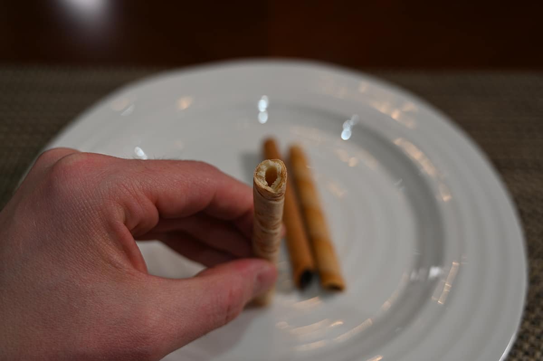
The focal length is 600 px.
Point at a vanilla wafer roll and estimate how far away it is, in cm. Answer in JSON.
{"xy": [294, 228], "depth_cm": 36.5}
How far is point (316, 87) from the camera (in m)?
0.44
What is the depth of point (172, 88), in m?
0.43
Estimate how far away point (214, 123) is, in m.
0.42
